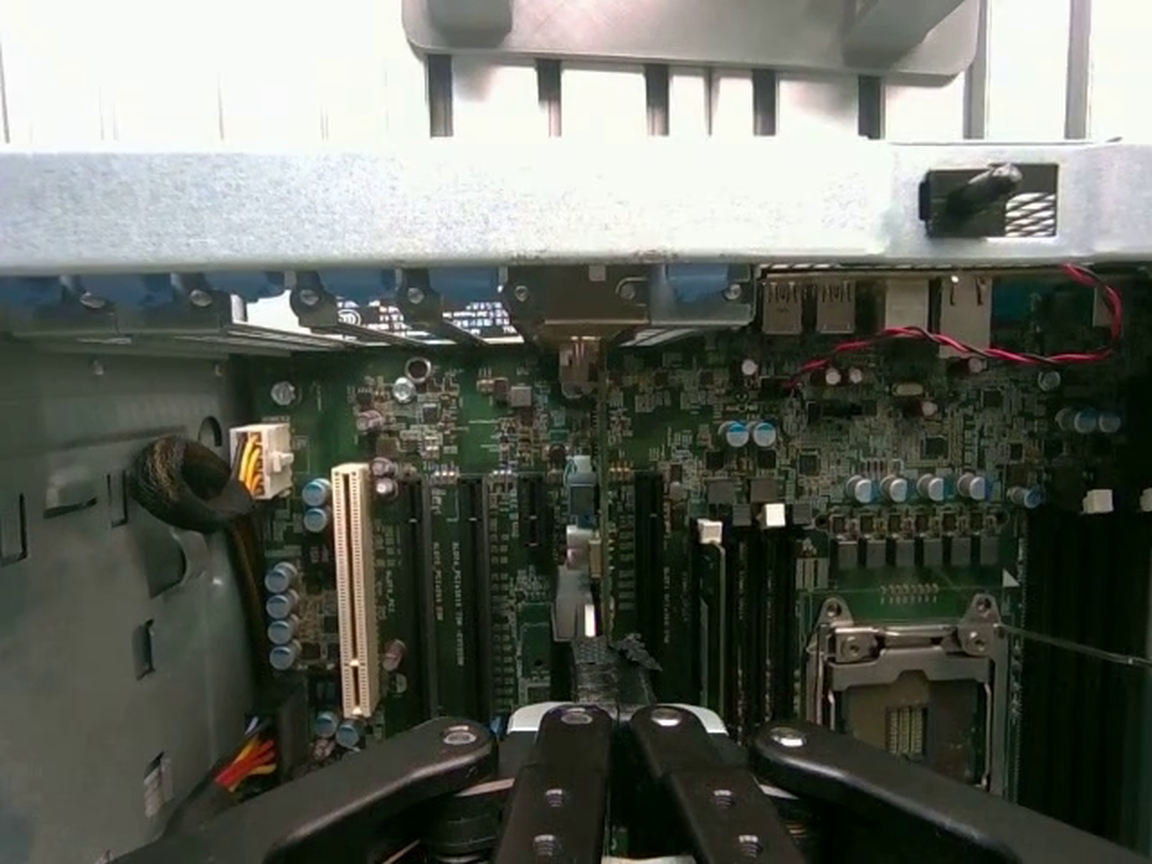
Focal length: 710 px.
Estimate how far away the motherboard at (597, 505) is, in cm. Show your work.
Actual size ≈ 26.3 cm
Endpoints: (291, 484), (1026, 536)
Apparent size = √((1026 − 291)² + (536 − 484)²) = 737 px
Depth = focal length × actual size ÷ apparent size = 710 × 26.3 ÷ 737 = 25.3 cm
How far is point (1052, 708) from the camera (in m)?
0.260
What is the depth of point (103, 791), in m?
0.171
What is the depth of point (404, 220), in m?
0.094
